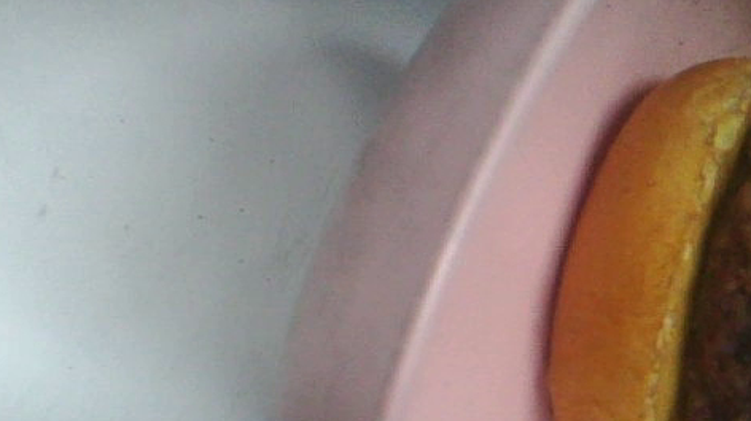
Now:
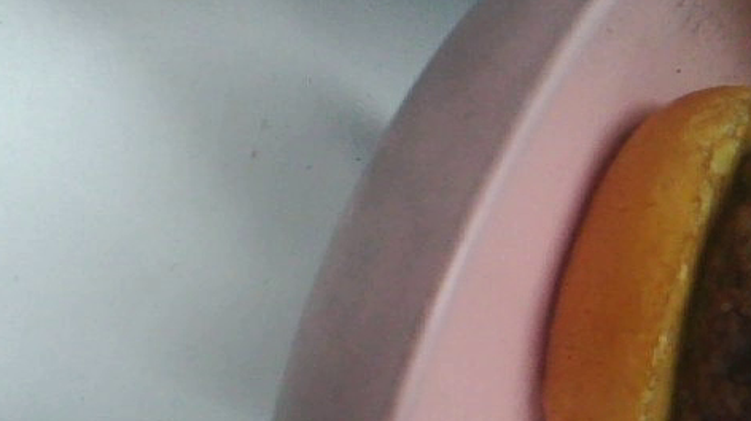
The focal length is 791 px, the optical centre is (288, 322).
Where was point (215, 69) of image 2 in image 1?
out of view
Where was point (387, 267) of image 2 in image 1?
moved
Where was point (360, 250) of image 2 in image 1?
moved
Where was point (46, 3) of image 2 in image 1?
out of view
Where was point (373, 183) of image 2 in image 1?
moved
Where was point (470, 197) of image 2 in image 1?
moved
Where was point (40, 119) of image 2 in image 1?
out of view
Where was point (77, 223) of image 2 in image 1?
out of view
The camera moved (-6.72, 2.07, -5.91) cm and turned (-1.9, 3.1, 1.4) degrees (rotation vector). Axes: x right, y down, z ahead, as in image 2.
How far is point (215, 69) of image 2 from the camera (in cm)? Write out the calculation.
In image 1: out of view, so can't triangulate
Depth by eye ≈ 24.2 cm
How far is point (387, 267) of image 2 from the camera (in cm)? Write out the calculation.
In image 1: it moved, so can't triangulate
Depth by eye ≈ 8.1 cm
